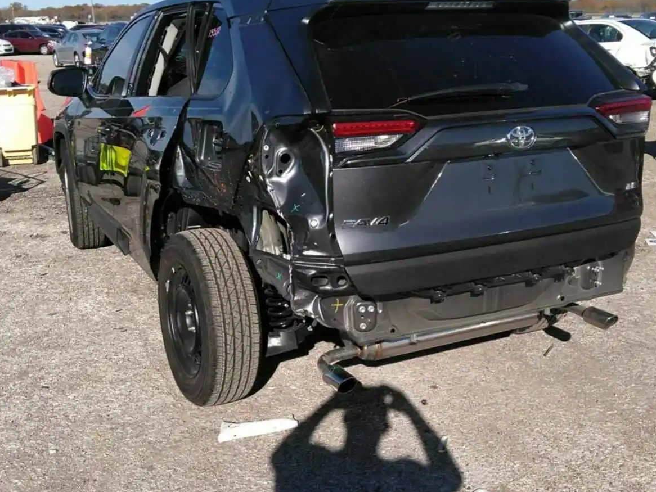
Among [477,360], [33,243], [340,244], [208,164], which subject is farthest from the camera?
[33,243]

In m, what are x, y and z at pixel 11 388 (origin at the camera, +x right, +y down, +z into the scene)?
(-1.63, 0.73, 4.08)

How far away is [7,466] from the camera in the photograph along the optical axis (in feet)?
11.0

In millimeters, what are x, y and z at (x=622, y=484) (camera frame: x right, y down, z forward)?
(1169, 947, 3178)

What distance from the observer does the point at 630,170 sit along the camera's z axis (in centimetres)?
355

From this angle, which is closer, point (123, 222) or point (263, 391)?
point (263, 391)

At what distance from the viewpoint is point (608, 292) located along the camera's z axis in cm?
367

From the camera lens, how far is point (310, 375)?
4195mm

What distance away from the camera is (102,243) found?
21.1 ft

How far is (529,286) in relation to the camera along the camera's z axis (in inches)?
134

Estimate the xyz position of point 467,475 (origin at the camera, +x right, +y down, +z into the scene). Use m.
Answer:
(0.57, 0.94, 3.25)

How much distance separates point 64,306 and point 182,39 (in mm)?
2053

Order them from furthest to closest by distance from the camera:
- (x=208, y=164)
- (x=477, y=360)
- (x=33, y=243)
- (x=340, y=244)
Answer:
(x=33, y=243), (x=477, y=360), (x=208, y=164), (x=340, y=244)

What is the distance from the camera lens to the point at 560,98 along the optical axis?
3.35m

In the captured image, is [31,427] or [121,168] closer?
[31,427]

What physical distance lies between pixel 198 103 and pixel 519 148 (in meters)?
1.47

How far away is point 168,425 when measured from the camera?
3687 millimetres

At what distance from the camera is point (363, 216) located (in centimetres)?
293

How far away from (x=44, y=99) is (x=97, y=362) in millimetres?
14223

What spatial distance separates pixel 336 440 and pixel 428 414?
0.48 m

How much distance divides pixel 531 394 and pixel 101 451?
6.70 feet

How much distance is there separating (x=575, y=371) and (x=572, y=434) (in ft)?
2.17

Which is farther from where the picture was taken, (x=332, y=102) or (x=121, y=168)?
(x=121, y=168)
